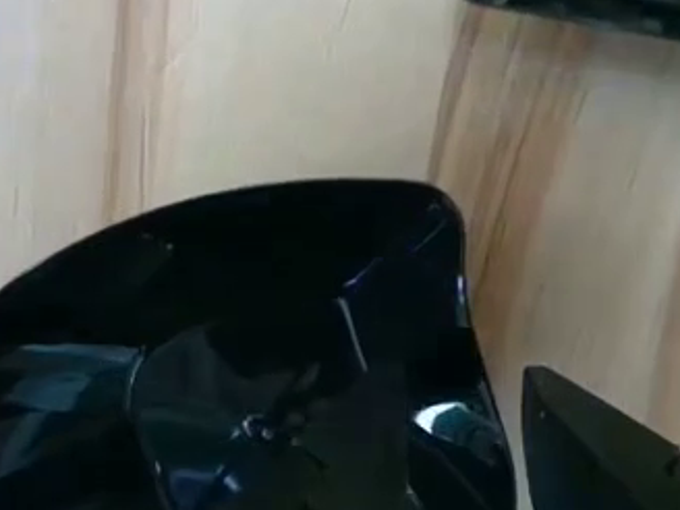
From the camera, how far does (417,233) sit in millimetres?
101

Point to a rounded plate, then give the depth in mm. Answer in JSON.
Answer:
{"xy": [179, 363], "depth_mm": 105}

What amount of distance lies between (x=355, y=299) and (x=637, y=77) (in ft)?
0.184

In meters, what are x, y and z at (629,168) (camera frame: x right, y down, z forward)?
(0.047, -0.014, 0.104)

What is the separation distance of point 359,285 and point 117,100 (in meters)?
0.052

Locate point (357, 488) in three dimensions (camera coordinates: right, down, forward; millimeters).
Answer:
(2, 23, 66)

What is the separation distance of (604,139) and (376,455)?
0.064 metres

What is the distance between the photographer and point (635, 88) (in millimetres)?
102

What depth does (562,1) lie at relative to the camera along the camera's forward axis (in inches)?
3.62

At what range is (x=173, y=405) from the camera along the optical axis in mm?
106

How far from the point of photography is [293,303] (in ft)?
0.339

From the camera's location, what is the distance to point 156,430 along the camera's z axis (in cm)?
10.6

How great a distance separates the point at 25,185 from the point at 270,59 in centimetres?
4.9

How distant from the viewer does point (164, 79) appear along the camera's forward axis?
11.4 cm

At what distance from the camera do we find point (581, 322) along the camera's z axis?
0.110 m
